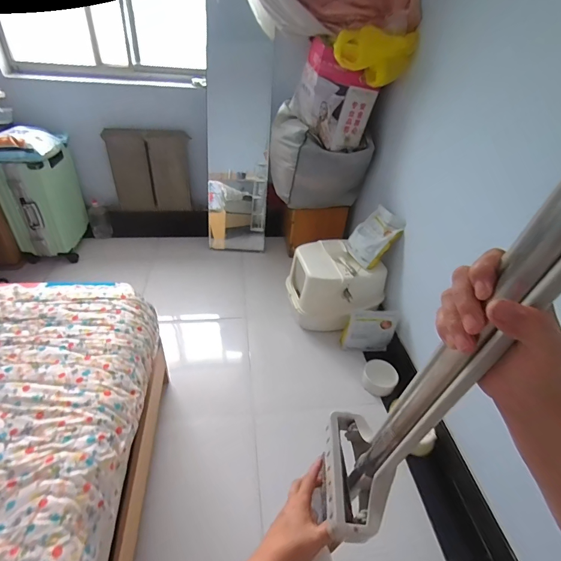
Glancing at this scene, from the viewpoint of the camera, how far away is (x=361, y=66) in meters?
1.62

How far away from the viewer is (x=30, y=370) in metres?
0.98

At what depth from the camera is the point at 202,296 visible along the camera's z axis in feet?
8.19

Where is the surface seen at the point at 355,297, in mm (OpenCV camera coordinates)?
(380, 87, 1781)

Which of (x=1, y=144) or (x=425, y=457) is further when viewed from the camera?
(x=1, y=144)

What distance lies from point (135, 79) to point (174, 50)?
0.31 m

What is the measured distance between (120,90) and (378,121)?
68.36 inches

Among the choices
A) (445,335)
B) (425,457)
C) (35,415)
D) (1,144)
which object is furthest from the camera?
(1,144)

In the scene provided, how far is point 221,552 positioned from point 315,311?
1095 mm

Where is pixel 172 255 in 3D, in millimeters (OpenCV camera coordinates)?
(-755, -175, 2453)

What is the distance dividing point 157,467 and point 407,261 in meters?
1.46

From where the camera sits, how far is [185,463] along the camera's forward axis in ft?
4.75

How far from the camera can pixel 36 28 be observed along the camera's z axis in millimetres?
2016

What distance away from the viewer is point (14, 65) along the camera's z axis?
2.09 meters

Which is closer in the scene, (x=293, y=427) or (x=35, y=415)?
(x=35, y=415)

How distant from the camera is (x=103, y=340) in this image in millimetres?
1081

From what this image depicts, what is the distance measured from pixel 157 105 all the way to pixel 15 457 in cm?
232.7

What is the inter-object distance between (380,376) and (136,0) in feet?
8.10

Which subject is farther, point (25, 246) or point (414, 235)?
point (25, 246)

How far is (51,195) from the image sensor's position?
203.0 cm

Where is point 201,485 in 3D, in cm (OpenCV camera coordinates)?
(-32.8, 84.7, 144.2)

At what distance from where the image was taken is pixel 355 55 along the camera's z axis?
5.277ft

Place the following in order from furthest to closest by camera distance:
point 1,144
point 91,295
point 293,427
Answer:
point 1,144
point 293,427
point 91,295
